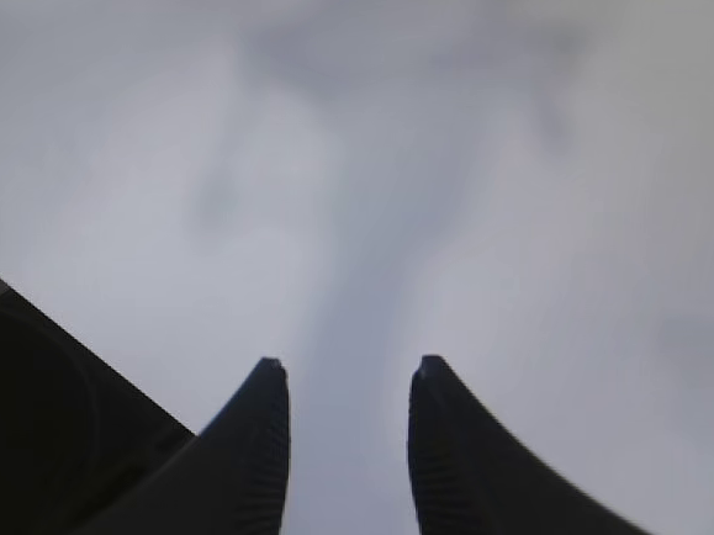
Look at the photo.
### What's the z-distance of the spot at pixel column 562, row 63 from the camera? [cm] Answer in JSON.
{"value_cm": 30}

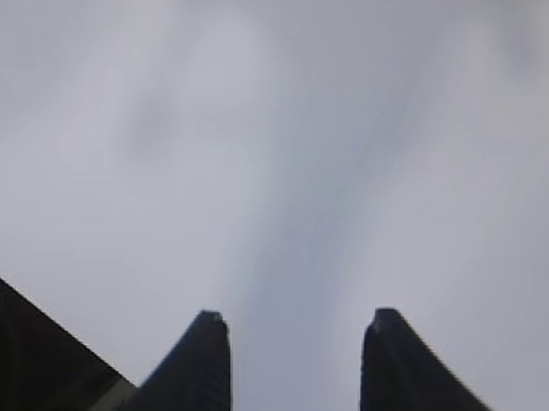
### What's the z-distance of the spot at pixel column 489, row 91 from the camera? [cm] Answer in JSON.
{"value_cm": 30}

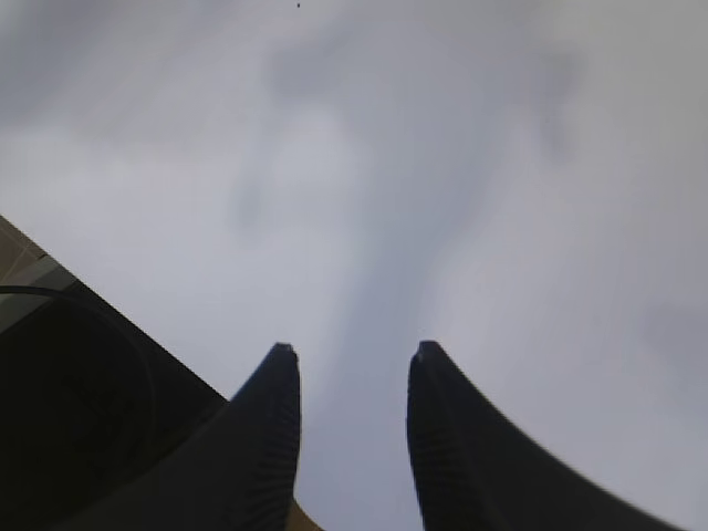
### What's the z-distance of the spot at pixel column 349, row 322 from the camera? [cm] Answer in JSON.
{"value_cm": 32}

